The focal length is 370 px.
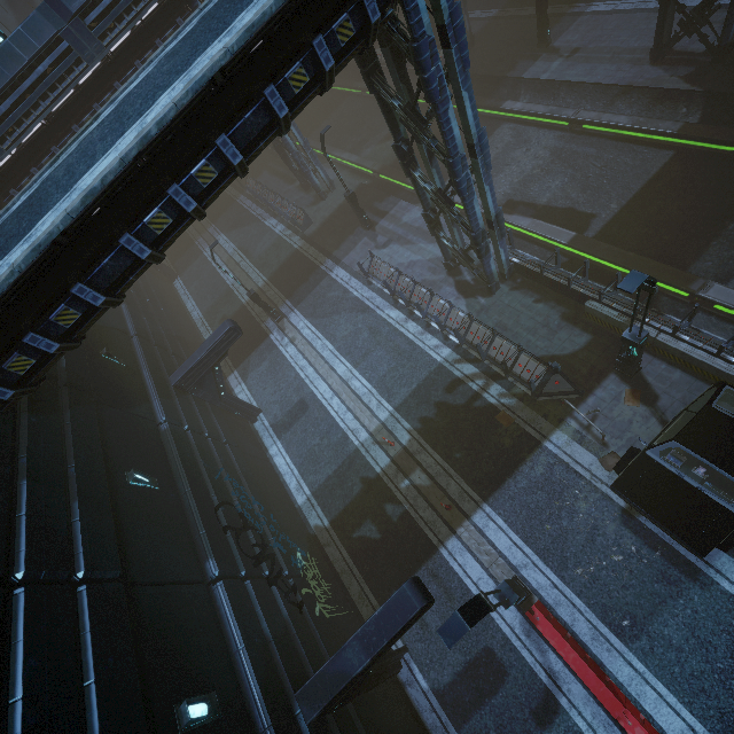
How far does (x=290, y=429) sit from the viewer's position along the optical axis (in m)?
17.7

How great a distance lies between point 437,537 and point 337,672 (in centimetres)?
581

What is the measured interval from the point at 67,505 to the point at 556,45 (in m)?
30.8

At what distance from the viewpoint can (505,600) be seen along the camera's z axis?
8.54 m

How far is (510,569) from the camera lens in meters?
11.3

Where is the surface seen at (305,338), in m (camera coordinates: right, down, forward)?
(-3.35, -1.53, 20.05)

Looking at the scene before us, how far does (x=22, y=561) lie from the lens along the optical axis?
6.02 m

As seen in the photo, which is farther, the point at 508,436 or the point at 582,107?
the point at 582,107

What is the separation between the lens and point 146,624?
22.9 feet

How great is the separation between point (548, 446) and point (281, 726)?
33.8 feet

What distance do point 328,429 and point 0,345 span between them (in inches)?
452

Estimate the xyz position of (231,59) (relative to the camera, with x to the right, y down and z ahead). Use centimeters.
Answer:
(-239, -542, 646)

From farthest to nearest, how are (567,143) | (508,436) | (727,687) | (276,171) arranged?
(276,171) → (567,143) → (508,436) → (727,687)

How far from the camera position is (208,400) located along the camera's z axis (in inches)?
648

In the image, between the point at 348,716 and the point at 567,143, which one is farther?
the point at 567,143

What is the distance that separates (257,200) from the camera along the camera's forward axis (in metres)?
29.7

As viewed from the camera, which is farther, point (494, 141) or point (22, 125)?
point (494, 141)

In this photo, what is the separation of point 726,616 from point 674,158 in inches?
685

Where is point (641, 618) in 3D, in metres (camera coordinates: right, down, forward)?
(7.17, 6.58, 9.59)

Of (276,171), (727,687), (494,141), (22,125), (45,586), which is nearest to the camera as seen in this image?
(45,586)

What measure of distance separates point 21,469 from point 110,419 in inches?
145

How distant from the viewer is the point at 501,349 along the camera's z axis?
13984mm

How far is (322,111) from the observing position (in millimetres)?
33969
